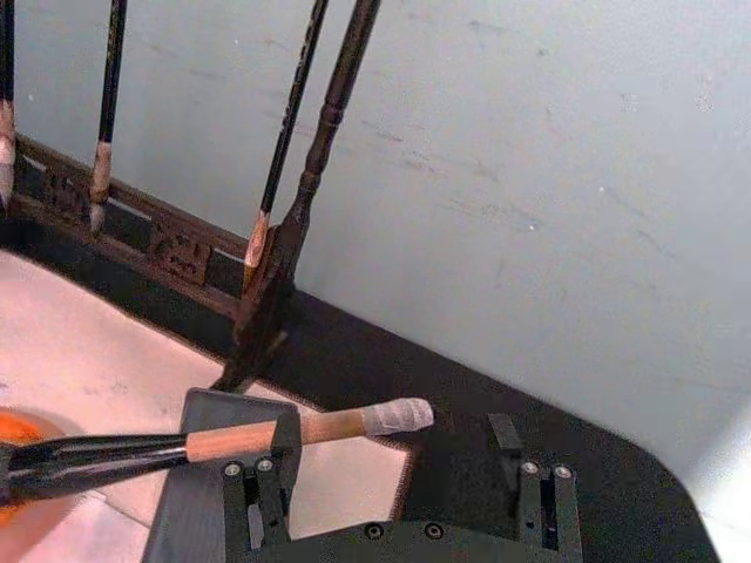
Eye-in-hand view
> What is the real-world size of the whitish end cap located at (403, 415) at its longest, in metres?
0.034 metres
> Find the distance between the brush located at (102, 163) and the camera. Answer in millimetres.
300 millimetres
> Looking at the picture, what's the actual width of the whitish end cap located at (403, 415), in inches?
0.6 inches
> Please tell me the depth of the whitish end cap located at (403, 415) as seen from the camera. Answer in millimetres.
219 millimetres
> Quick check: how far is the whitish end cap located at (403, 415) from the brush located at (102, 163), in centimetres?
25.1 centimetres
